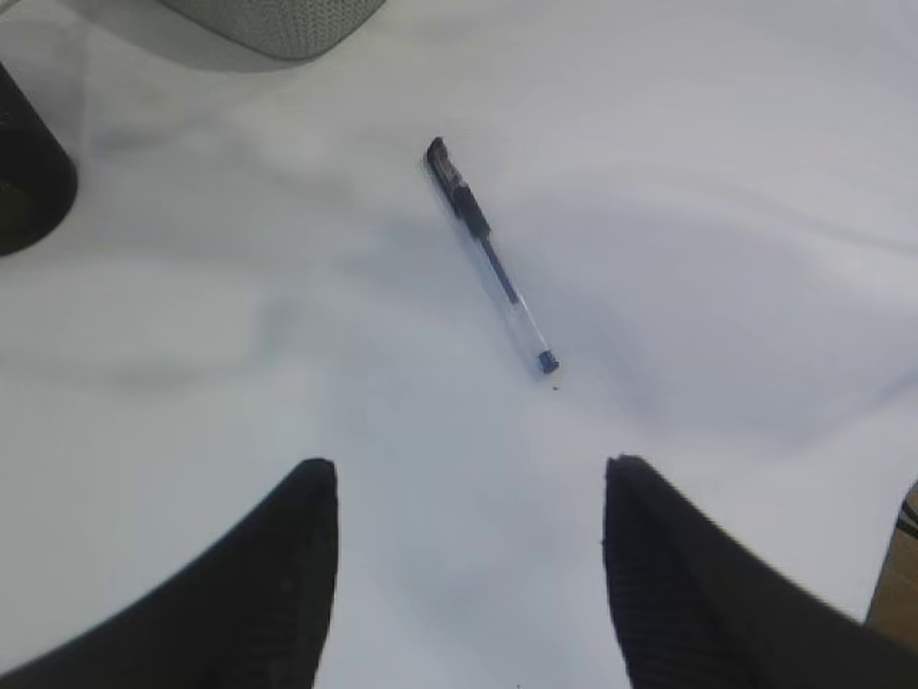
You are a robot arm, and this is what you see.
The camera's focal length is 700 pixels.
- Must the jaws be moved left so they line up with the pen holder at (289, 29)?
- Yes.
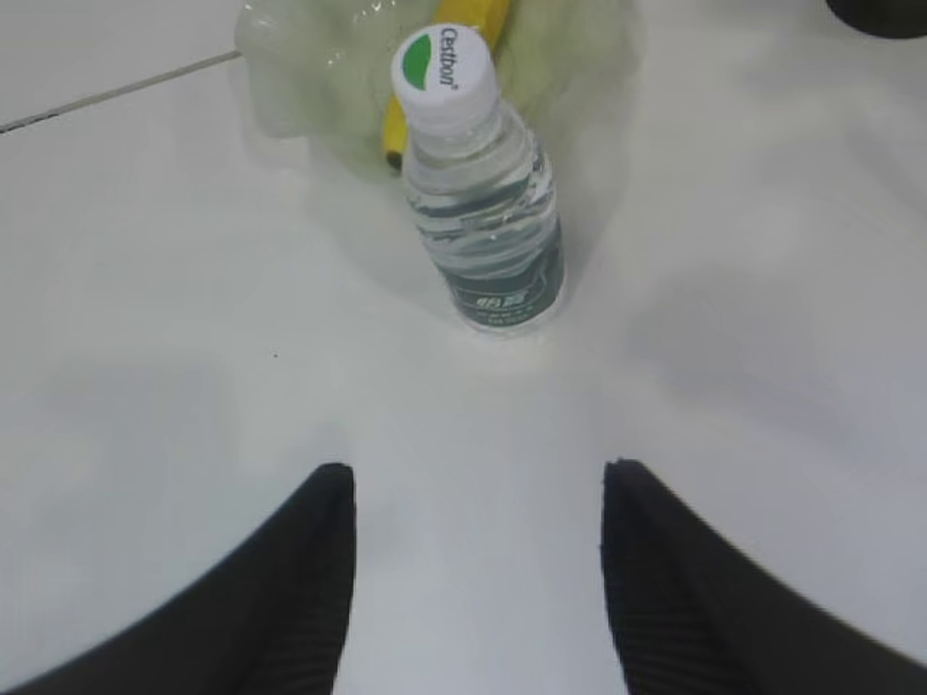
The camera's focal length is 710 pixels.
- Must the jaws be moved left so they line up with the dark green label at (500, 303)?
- No.
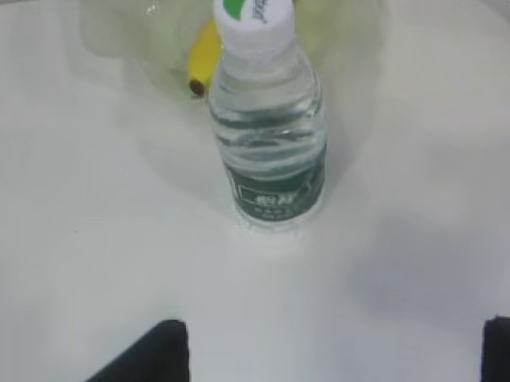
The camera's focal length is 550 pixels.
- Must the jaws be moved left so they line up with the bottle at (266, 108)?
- Yes.
